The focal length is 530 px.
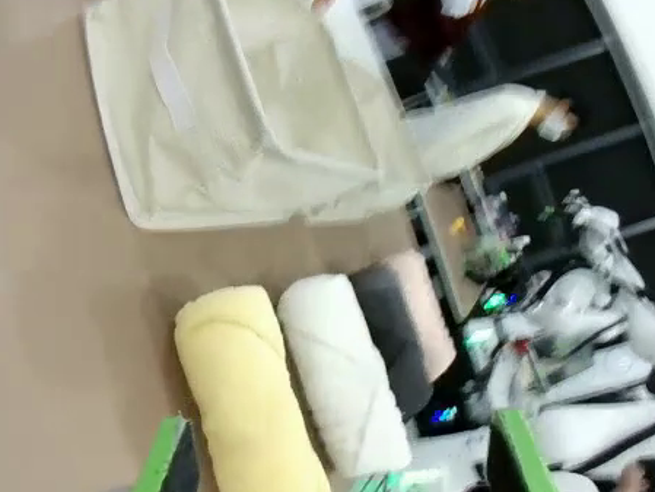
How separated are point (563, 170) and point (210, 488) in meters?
4.021

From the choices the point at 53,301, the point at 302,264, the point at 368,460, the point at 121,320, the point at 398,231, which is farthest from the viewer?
the point at 398,231

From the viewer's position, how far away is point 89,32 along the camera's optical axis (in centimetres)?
40.0

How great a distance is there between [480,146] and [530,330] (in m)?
0.806

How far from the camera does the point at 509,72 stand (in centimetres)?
380.9

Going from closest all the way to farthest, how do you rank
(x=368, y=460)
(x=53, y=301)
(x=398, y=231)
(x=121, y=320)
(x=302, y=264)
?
(x=53, y=301) < (x=121, y=320) < (x=368, y=460) < (x=302, y=264) < (x=398, y=231)

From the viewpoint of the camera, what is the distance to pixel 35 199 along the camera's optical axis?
1.030 ft

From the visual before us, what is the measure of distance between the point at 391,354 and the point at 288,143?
0.977 feet

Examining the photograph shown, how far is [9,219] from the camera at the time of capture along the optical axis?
29.0 centimetres

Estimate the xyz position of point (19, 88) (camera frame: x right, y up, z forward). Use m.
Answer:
(-0.220, 0.116, 0.324)

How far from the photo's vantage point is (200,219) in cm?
46.4

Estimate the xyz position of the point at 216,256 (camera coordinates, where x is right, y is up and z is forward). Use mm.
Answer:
(-103, -9, 484)

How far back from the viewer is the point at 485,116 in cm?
210.5

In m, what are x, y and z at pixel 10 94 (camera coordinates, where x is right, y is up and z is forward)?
(-0.221, 0.109, 0.315)

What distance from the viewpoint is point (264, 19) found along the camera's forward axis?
55.6cm

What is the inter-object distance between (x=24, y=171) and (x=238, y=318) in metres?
0.181

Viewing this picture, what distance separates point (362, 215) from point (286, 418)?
52.7cm

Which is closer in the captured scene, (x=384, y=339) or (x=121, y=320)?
(x=121, y=320)

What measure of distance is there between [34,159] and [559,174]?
13.353 feet

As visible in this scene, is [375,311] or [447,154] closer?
[375,311]

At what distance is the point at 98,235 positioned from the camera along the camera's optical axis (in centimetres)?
35.9

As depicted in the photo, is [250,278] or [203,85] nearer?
[203,85]

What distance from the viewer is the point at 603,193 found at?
12.207 feet
